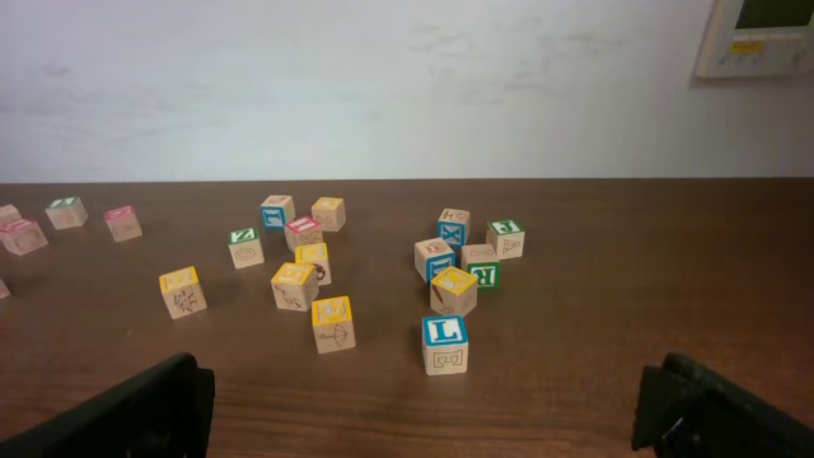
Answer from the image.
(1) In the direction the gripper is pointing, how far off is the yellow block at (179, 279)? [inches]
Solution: 10.0 inches.
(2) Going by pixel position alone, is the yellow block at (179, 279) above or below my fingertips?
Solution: Above.
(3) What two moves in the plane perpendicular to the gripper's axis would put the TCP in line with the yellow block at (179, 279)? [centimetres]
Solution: 20.9 centimetres to the left / 13.0 centimetres down.
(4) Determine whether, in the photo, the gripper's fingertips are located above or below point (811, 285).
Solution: Below.
